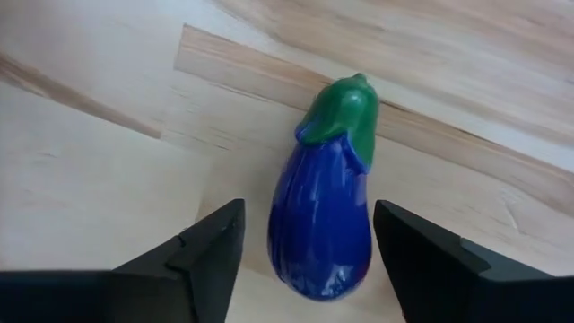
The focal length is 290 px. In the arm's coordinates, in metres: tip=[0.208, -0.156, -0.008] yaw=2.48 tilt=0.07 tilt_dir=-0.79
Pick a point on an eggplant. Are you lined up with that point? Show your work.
Eggplant: pixel (325, 208)
Where the gripper would land: (316, 214)
Gap right in the picture ~ 0.002 m
Gap up in the picture ~ 0.013 m
Picture right, in the arm's axes = (cos(yaw), sin(yaw)) = (cos(2.48), sin(2.48)) = (-0.789, 0.614)
Picture up, in the arm's axes = (-sin(yaw), cos(yaw)) = (-0.614, -0.789)
Move = gap right * picture right + gap up * picture up = 0.002 * (-0.789, 0.614) + 0.013 * (-0.614, -0.789) = (-0.010, -0.009) m
Target = tip + move = (0.208, -0.156) + (-0.010, -0.009) = (0.198, -0.165) m
Distance to move = sqrt((-0.010)**2 + (-0.009)**2) = 0.013 m
Lined up (within 0.02 m)? 0.013 < 0.02, so yes
